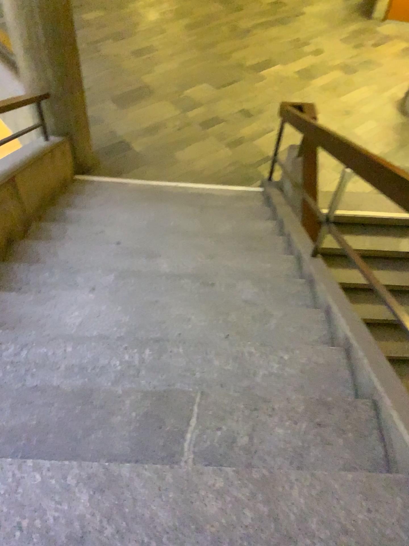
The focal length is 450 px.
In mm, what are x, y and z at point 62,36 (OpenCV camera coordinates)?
(-1155, -1879, 3676)

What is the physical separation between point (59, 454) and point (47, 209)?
2.46 metres

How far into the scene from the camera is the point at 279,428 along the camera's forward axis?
1683 mm

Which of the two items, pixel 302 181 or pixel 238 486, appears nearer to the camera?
pixel 238 486

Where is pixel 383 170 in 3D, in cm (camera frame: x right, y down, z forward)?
(79, -43, 200)

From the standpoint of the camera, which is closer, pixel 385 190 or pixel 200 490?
pixel 200 490

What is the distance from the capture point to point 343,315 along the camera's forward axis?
2275mm

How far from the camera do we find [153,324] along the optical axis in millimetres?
2234

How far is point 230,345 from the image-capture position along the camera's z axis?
2150 mm

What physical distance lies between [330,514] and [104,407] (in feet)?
2.81

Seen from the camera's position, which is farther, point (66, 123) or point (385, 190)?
point (66, 123)

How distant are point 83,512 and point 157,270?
1629mm

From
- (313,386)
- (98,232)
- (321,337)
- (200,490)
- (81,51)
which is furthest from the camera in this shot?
(81,51)

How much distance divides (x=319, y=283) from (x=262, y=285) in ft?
1.15

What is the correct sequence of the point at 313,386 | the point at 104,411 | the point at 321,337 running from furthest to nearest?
1. the point at 321,337
2. the point at 313,386
3. the point at 104,411

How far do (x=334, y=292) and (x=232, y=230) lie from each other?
4.13 feet

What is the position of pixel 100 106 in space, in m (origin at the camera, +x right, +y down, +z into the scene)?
(-1.05, -1.63, 4.57)

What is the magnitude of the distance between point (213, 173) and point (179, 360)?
318 centimetres

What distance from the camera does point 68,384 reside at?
1794mm

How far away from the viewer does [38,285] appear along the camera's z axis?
99.0 inches

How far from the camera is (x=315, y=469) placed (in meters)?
1.56

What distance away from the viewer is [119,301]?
2.42 metres

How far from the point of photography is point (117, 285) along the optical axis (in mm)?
2576
